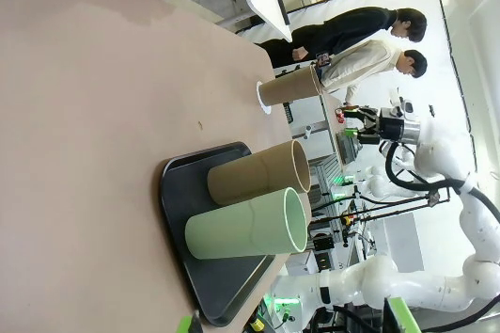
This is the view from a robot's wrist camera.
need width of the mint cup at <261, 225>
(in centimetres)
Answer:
About 6.8 centimetres.
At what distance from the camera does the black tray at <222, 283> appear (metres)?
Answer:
About 0.528 metres.
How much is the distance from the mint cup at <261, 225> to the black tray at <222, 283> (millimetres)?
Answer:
About 181 millimetres.
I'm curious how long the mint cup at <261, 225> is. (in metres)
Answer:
About 0.167 metres.
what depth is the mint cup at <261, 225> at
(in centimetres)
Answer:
About 40.7 centimetres.
